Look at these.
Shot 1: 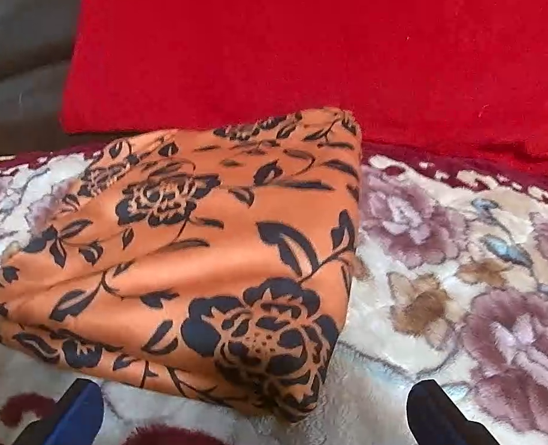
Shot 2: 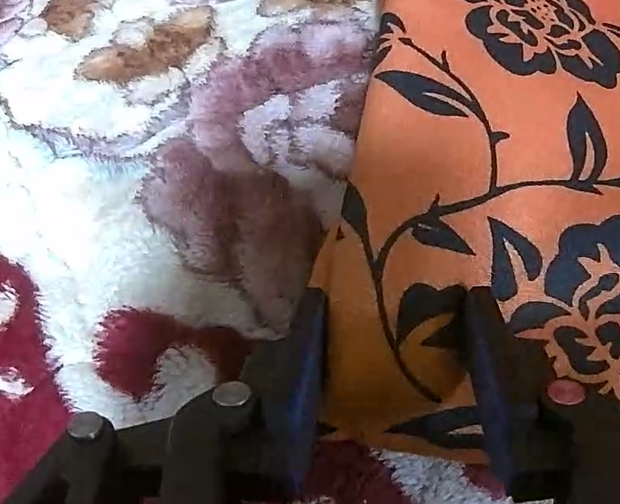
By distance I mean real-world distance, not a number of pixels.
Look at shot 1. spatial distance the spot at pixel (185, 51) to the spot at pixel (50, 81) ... 334 mm
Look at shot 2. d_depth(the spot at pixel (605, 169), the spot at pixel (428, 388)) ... 20 mm
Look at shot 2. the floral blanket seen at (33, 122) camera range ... 172 mm
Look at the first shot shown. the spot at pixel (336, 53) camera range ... 465 mm
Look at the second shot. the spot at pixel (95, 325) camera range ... 136 mm
